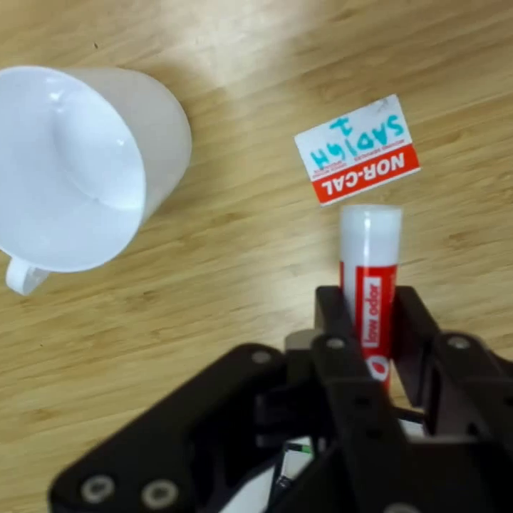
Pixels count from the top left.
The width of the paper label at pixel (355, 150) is 0.052 metres.
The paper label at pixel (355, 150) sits 0.255 metres from the camera.
